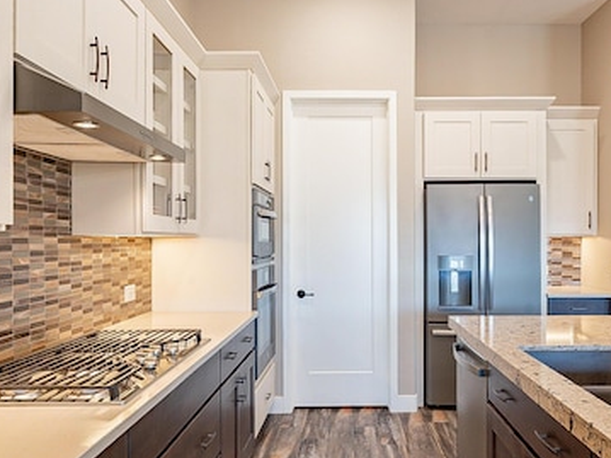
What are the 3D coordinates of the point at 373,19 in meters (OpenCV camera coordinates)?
(0.53, -1.57, 3.77)

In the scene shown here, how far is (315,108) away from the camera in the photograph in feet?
12.7

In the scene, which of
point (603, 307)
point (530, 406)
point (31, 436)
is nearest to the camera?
point (31, 436)

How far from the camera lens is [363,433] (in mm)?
3313

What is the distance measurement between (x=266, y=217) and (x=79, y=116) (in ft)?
6.55

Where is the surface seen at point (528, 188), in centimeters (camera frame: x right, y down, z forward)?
(172, -31, 369)

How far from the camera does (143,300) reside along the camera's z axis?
9.92 feet

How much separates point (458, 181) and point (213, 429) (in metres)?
2.63

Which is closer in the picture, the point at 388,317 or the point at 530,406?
the point at 530,406

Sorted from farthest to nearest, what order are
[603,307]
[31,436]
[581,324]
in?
[603,307], [581,324], [31,436]

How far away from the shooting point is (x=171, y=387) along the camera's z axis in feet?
5.17

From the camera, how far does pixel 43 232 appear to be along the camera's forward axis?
212 centimetres

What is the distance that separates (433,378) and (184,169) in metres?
2.37

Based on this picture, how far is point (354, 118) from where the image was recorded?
3875 millimetres

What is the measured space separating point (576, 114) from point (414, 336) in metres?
2.27

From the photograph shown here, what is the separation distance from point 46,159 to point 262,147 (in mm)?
1460

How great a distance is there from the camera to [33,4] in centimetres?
145

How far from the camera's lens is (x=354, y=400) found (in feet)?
12.4

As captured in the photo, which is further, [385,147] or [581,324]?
[385,147]

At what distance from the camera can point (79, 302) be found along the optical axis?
7.72 ft

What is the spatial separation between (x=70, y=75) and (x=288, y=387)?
2.76 metres

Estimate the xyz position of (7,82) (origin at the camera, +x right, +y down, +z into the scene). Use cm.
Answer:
(-72, -36, 132)

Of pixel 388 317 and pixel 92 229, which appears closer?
pixel 92 229
